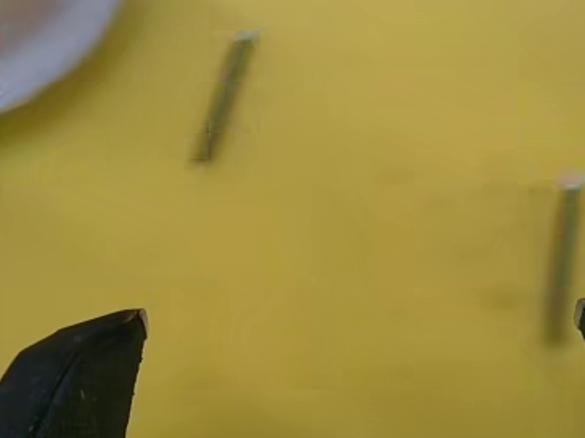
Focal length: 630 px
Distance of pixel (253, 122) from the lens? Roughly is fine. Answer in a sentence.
As far as I can tell, pixel (253, 122) is 8 inches from the camera.
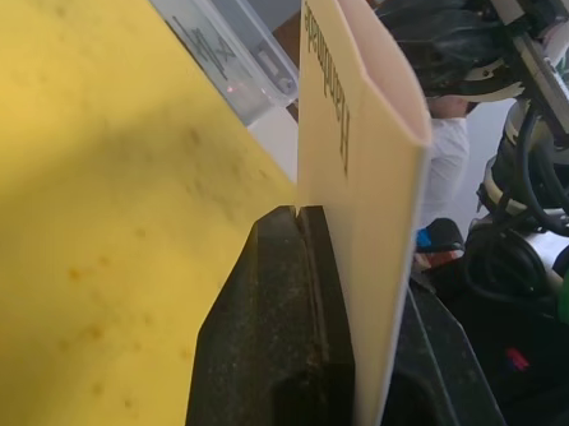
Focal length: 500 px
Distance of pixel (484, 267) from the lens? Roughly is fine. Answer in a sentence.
As far as I can tell, pixel (484, 267) is 16 inches from the camera.
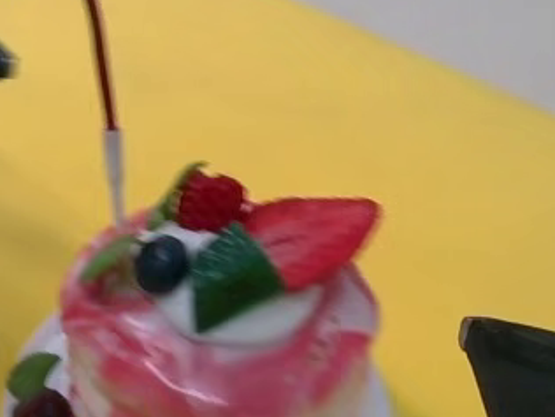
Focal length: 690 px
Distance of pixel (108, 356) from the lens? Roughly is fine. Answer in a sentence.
As far as I can tell, pixel (108, 356) is 7 inches from the camera.
